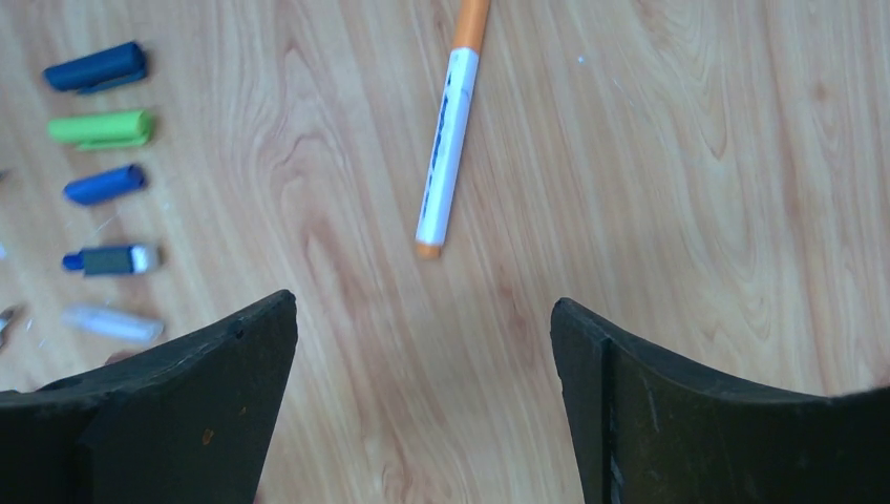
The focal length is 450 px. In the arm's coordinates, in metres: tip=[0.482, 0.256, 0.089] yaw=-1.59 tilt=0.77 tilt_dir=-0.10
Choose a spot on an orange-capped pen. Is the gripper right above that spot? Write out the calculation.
Orange-capped pen: pixel (446, 162)
Where the gripper would land: (419, 270)
Offset right in the image ≈ 0.013 m
Offset up in the image ≈ 0.051 m
Image right, in the arm's axes = (cos(yaw), sin(yaw)) = (cos(-1.59), sin(-1.59)) = (-0.019, -1.000)
Image up, in the arm's axes = (-sin(yaw), cos(yaw)) = (1.000, -0.019)
Move = offset right · image right + offset up · image up = 0.013 · (-0.019, -1.000) + 0.051 · (1.000, -0.019) = (0.051, -0.014) m
New position = tip + move = (0.482, 0.256) + (0.051, -0.014) = (0.533, 0.242) m
Distance to move = √(0.051² + (-0.014)²) = 0.053 m
Lined up (within 0.02 m)? 0.053 ≥ 0.02, so no
